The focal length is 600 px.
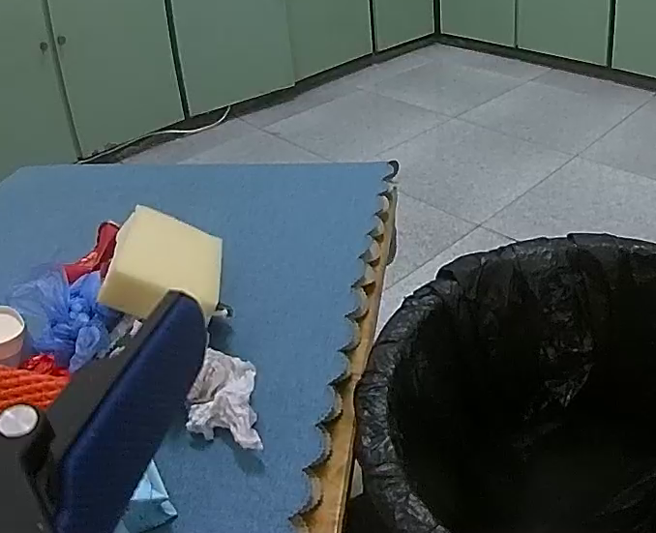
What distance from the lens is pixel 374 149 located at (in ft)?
6.00

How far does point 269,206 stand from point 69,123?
1.46 meters

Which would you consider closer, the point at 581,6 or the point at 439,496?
the point at 439,496

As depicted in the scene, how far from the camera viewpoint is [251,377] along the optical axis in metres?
0.39

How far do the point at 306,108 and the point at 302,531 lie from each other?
1.99 m

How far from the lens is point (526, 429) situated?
52.7 cm

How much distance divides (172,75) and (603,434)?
182.8cm

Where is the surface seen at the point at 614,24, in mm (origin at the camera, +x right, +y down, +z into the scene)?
(1075, -896, 1920)

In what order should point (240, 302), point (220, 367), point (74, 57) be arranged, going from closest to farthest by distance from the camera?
point (220, 367) → point (240, 302) → point (74, 57)

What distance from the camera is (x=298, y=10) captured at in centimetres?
211.7

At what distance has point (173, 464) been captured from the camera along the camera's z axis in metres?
0.38

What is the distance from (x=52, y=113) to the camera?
5.704ft

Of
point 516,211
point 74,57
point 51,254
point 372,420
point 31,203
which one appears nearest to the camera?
point 372,420

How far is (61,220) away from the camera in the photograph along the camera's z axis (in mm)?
656

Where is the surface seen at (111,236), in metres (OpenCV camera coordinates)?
(-0.190, -0.018, 0.498)

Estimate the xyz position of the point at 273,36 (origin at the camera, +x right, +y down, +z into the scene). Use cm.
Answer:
(-22.5, -84.4, 210.6)

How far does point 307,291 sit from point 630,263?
272 mm

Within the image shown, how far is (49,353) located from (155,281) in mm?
110

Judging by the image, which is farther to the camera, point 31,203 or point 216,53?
point 216,53

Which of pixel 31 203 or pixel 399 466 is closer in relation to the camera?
pixel 399 466

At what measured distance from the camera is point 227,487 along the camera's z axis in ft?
1.17

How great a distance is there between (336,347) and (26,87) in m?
1.64

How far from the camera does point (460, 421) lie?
0.49 meters
